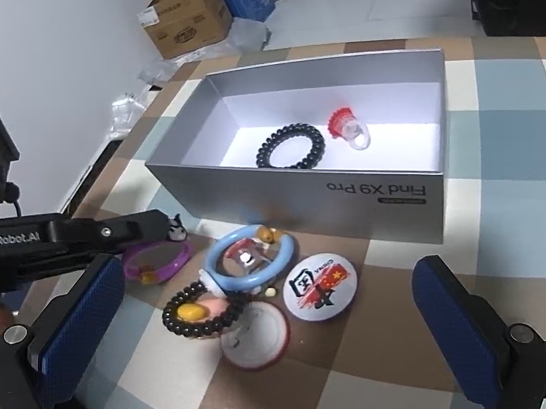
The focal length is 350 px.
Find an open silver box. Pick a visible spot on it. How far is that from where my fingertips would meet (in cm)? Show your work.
Where the fingertips would meet: pixel (273, 253), depth: about 12.9 cm
Open silver box: pixel (319, 194), depth: about 17.5 cm
Forward = object depth - fingertip depth = 17.5 - 12.9 = 4.6 cm
Right of the fingertips: about 2.3 cm
Down from the fingertips: about -1.7 cm
Distance = sqrt(forward^2 + right^2 + down^2) = sqrt(4.6^2 + 2.3^2 + (-1.7)^2) = 5.4 cm
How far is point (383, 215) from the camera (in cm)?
17.0
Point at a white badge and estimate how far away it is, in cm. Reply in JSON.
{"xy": [319, 283], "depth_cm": 18.4}
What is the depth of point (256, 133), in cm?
29.6
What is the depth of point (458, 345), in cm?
7.2
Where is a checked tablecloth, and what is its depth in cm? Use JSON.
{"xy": [519, 274], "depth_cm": 14.2}
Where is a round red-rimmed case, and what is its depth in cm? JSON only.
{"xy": [256, 340], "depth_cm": 17.7}
